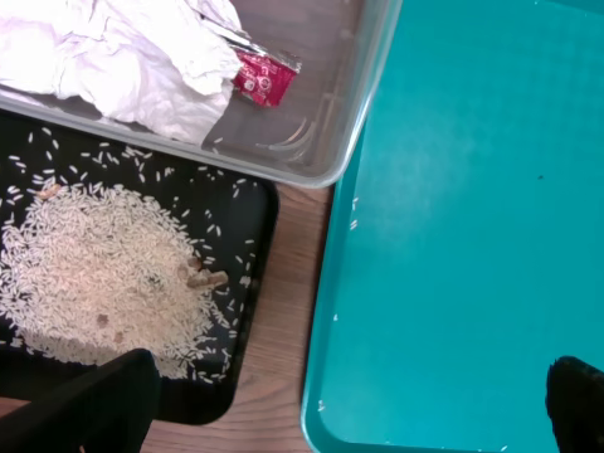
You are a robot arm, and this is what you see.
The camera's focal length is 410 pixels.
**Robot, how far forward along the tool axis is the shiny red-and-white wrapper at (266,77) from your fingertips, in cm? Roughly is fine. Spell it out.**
Twenty-one centimetres.

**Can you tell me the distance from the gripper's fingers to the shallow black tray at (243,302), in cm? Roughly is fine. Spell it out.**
Twenty-four centimetres.

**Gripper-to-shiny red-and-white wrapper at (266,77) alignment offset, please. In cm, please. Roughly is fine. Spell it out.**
Six centimetres to the left and four centimetres up.

